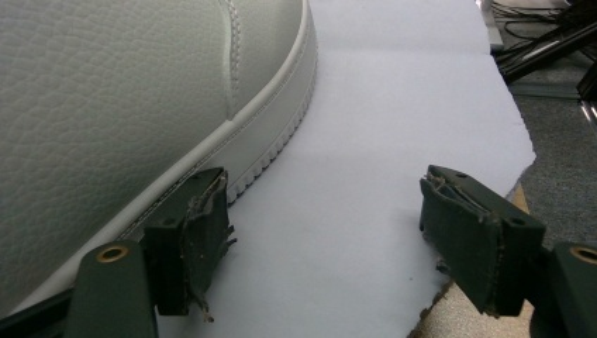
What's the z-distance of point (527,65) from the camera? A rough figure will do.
around 112 centimeters
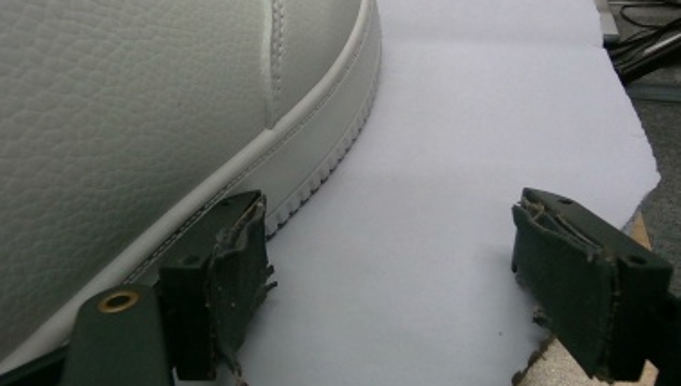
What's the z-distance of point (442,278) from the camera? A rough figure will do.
around 10 centimeters
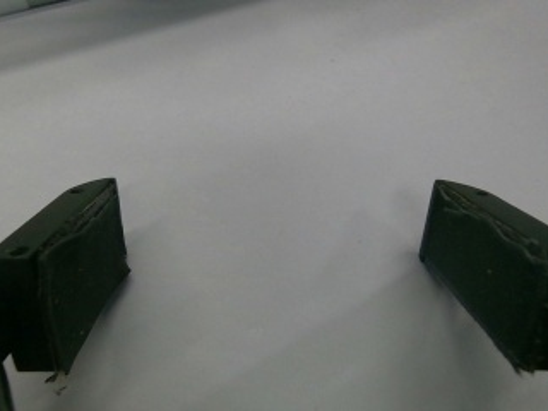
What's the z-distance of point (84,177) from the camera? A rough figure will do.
around 11 centimeters
